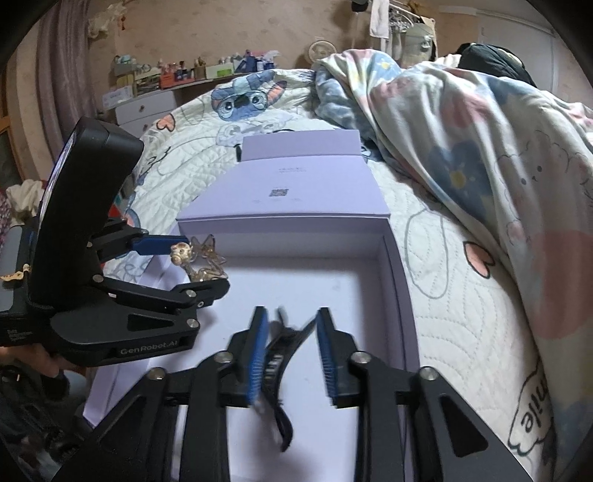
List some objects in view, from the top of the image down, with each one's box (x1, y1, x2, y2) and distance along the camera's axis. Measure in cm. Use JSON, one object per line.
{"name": "white drawer cabinet", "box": [115, 91, 177, 127], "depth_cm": 93.8}
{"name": "lavender cardboard box", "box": [85, 131, 418, 482], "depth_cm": 21.4}
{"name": "black hair clip", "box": [262, 308, 315, 452], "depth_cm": 16.0}

